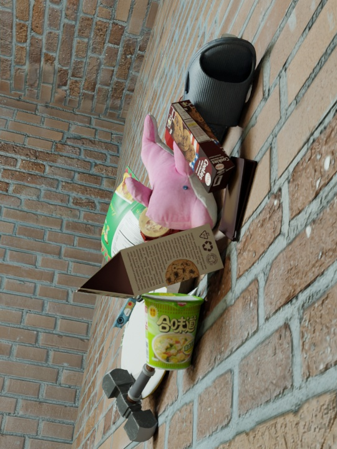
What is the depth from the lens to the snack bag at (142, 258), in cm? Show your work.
Opposite edges: (77, 290), (216, 244)
Physical span across the line of sight ≈ 21.8 cm
Span in the image = √((216 − 77)² + (290 − 244)²) = 146 px
Focal length ≈ 570 px
Depth = focal length × physical span / span in the image = 570 × 21.8 / 146 = 85.1 cm
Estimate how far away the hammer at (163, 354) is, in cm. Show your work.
Opposite edges: (194, 295), (128, 438)
Physical span across the line of sight ≈ 27.9 cm
Span in the image = √((194 − 128)² + (438 − 295)²) = 157 px
Depth = focal length × physical span / span in the image = 570 × 27.9 / 157 = 101.3 cm
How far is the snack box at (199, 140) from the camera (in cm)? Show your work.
Opposite edges: (170, 108), (225, 187)
Physical span across the line of sight ≈ 14.5 cm
Span in the image = √((225 − 170)² + (187 − 108)²) = 96 px
Depth = focal length × physical span / span in the image = 570 × 14.5 / 96 = 86.1 cm
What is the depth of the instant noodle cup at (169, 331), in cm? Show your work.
Opposite edges: (172, 293), (172, 369)
Physical span across the line of sight ≈ 12.0 cm
Span in the image = 369 − 293 = 76 px
Depth = focal length × physical span / span in the image = 570 × 12.0 / 76 = 90.0 cm
